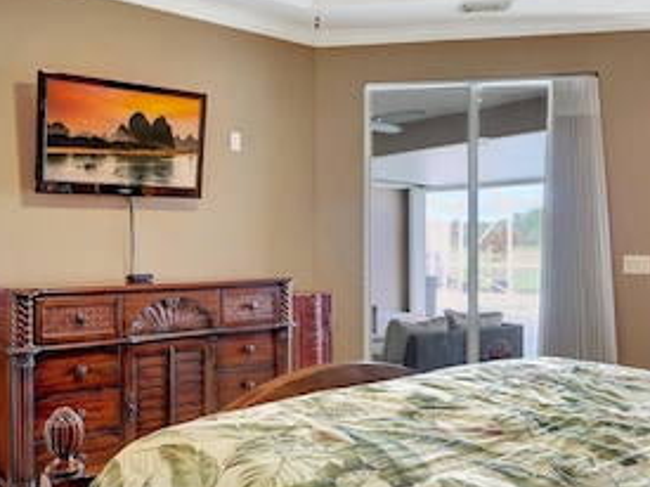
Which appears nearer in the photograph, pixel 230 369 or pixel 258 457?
pixel 258 457

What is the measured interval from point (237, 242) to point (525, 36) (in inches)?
94.9

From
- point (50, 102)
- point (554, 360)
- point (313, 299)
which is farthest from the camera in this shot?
point (313, 299)

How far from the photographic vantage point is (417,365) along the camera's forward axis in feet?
14.5

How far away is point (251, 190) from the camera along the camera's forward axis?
441cm

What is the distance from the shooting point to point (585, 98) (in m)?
4.62

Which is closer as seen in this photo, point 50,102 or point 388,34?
point 50,102

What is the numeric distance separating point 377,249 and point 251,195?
3.48 ft

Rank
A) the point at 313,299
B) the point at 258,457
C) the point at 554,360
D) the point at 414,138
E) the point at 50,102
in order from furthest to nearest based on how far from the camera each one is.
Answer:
the point at 414,138
the point at 313,299
the point at 50,102
the point at 554,360
the point at 258,457

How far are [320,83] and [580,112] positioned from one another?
5.75ft

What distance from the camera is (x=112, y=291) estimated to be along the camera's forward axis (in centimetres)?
309

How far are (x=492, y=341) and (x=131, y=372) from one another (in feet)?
8.87

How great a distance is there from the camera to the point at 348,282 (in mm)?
4730

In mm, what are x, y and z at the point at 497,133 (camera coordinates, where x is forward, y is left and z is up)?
(4842, -1189, 777)

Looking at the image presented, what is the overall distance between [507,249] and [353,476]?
3.81m

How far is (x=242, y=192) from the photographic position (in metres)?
4.36

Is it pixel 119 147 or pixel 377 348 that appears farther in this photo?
pixel 377 348

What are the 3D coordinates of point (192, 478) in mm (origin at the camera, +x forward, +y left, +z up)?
(1222, 261, -458)

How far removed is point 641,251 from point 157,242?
3181 mm

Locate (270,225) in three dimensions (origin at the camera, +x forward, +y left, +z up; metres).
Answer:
(4.52, 0.40, 0.12)

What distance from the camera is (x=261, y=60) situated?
445 cm

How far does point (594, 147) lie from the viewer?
461cm

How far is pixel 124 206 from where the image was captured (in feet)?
12.3
